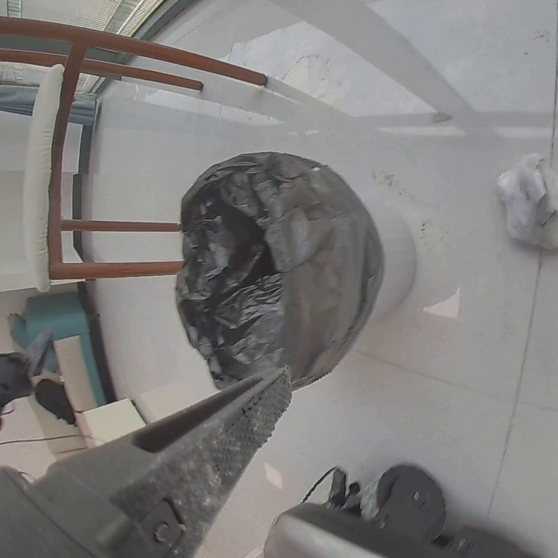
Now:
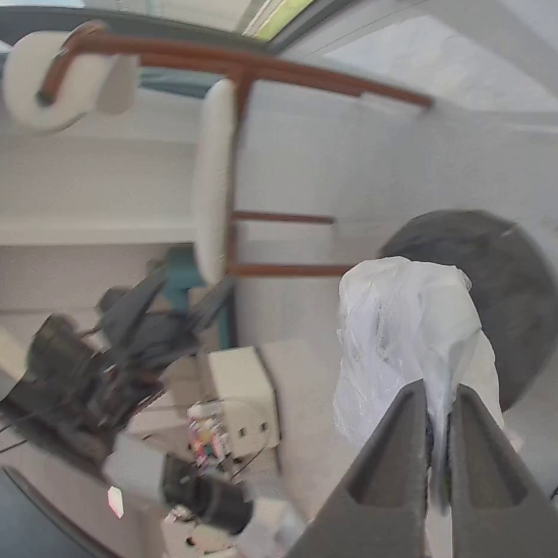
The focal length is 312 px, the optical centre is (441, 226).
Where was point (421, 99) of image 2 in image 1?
[255, 78]
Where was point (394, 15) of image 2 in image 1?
[238, 4]
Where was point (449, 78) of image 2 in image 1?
[285, 59]
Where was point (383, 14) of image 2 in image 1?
[229, 4]
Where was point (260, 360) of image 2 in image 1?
[138, 412]
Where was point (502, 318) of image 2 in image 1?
[288, 235]
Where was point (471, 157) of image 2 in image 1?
[303, 129]
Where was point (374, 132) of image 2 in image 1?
[215, 123]
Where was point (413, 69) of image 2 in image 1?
[252, 53]
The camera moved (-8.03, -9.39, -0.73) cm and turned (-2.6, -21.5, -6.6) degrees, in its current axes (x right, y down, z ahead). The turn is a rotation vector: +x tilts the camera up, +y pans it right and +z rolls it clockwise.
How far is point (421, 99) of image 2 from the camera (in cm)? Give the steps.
In image 1: (255, 78)
Lens distortion: too large to triangulate
Depth by eye ≈ 66.5 cm
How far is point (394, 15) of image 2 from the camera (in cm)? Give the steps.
In image 1: (238, 4)
Lens distortion: too large to triangulate
Depth by eye ≈ 79.7 cm
